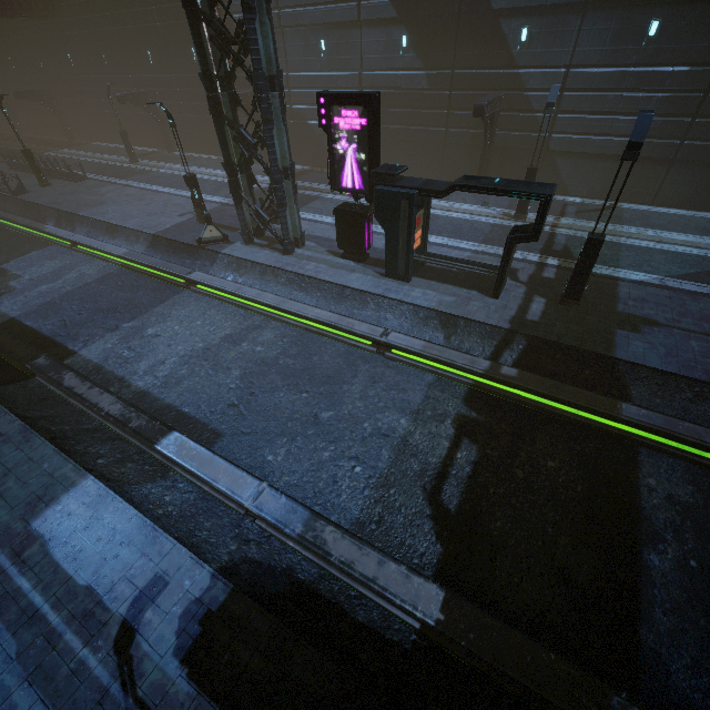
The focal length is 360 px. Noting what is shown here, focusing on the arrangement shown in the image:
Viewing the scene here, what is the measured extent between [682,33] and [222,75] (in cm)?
1987

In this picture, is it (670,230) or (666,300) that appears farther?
(670,230)

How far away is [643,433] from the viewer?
9508mm

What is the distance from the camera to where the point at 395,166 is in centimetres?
1288

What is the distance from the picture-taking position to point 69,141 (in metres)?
41.5

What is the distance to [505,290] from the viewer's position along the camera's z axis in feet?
44.5

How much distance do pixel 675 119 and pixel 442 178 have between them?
11.8 metres

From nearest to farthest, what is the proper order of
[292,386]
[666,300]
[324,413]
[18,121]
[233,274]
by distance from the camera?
[324,413] → [292,386] → [666,300] → [233,274] → [18,121]

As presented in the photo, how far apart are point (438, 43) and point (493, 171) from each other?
297 inches

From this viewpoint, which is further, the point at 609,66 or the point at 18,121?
the point at 18,121

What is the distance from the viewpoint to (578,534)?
7.89 meters

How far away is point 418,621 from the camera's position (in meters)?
6.64

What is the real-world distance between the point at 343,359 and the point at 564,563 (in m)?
8.16

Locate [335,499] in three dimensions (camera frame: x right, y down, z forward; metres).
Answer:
(-0.48, 3.55, 8.70)

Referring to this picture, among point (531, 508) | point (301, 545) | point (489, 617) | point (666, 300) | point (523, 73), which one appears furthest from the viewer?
point (523, 73)

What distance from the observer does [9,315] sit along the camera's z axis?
15586 millimetres

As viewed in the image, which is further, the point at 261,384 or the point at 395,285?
the point at 395,285

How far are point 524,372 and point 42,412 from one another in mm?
14622

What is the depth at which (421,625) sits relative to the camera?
6602 millimetres

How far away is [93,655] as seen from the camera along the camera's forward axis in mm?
5758

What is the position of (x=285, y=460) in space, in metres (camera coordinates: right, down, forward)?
(-1.87, 2.86, 9.57)

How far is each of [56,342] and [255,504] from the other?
1194 cm

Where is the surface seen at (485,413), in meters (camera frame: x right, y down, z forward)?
(3.86, 1.73, 10.52)
